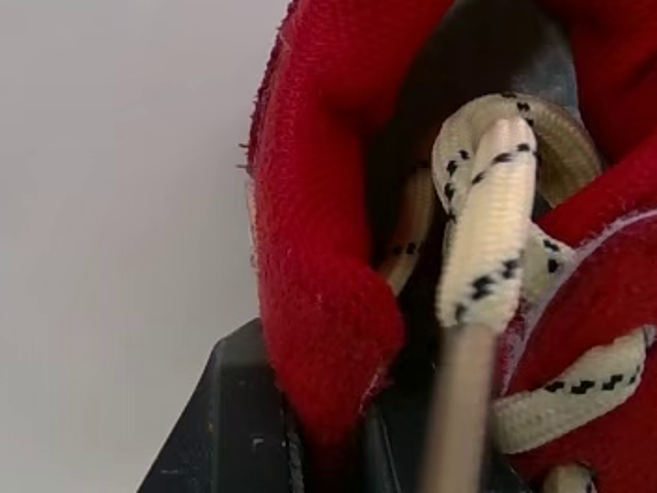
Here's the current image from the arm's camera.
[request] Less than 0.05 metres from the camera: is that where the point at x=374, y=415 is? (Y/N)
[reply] N
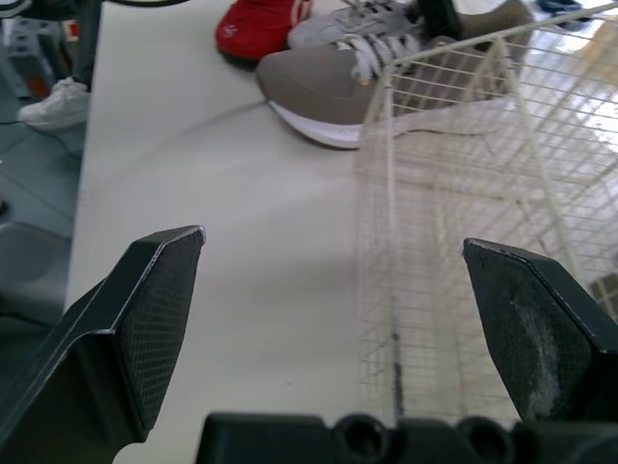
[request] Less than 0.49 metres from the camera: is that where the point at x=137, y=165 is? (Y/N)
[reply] Y
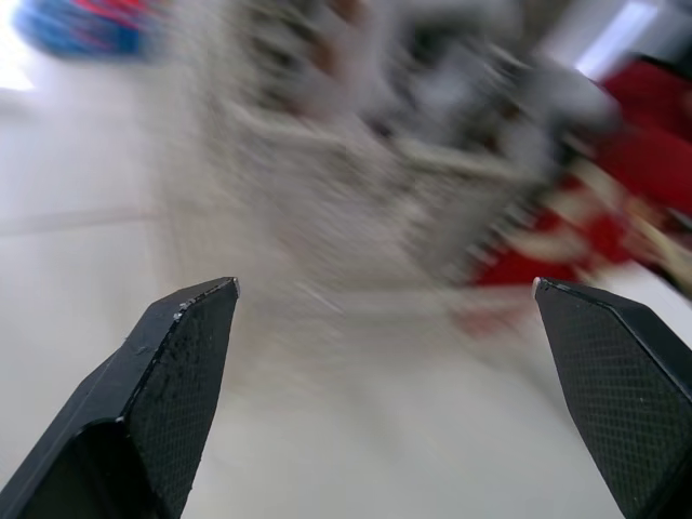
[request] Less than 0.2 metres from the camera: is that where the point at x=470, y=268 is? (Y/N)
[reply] N
